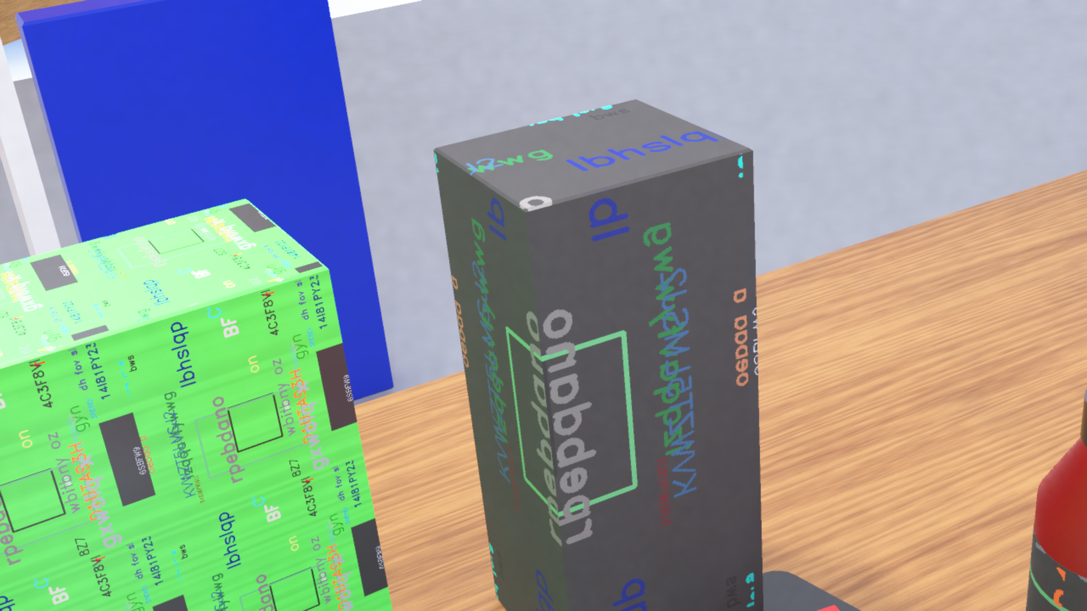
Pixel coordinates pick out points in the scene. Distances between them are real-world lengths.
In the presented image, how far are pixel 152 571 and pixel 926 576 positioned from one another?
0.30 metres

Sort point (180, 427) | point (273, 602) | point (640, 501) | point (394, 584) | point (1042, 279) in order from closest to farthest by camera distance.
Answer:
point (180, 427) → point (273, 602) → point (640, 501) → point (394, 584) → point (1042, 279)

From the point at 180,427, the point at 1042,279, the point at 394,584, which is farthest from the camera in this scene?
the point at 1042,279

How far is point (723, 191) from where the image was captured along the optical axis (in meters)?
0.38

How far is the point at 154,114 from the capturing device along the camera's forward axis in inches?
67.93

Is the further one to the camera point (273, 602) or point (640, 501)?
point (640, 501)

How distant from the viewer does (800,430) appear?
1.880ft

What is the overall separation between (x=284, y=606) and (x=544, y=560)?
0.12m

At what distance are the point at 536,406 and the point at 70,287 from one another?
0.15m

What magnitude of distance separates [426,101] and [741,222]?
10.687ft

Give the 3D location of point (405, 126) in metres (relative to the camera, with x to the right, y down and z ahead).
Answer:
(-0.374, -0.487, 3.373)

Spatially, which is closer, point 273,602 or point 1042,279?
point 273,602

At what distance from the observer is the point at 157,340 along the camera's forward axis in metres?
0.27

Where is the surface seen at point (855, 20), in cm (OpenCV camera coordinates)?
(98.4, -89.8, 392.4)

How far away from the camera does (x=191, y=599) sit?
301 mm

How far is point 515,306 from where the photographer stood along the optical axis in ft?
1.23

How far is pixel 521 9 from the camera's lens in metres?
4.52

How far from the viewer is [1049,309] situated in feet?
2.15

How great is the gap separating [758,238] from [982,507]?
1.99 meters

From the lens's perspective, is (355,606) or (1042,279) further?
(1042,279)

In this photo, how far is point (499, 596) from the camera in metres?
0.48

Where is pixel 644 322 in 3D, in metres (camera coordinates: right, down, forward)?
(0.031, 0.005, 0.380)

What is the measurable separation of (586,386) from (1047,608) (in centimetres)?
15.5
